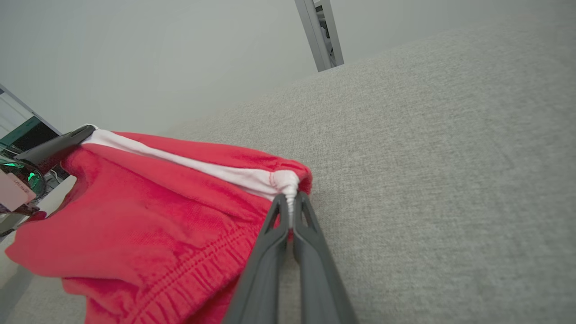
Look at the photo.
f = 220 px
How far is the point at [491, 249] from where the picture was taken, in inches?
3.2 inches
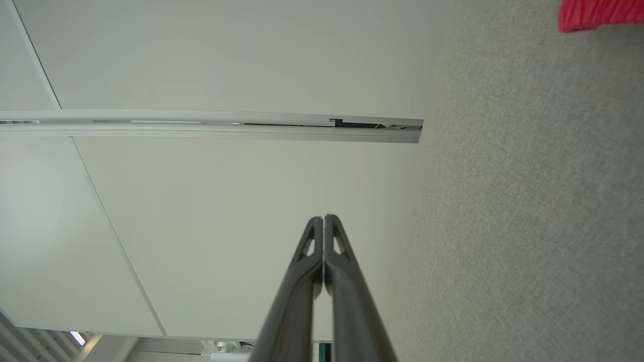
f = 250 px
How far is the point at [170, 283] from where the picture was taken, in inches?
40.6 inches
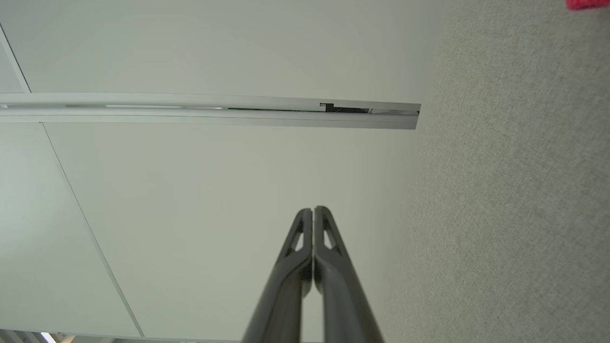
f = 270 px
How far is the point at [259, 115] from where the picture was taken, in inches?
28.6 inches
